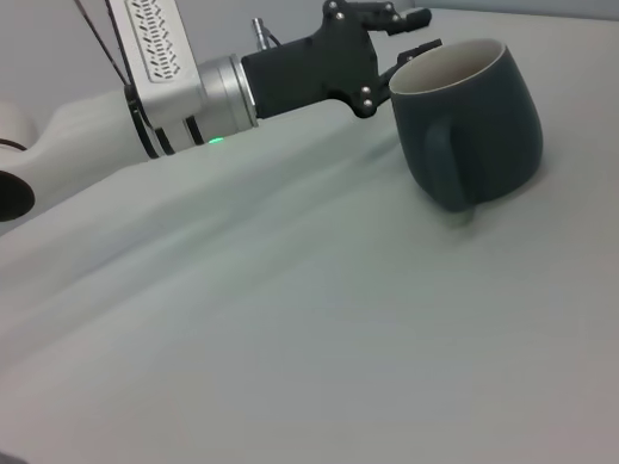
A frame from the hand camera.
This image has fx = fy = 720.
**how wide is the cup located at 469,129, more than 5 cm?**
yes

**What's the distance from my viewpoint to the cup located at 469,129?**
Depth: 452 mm.

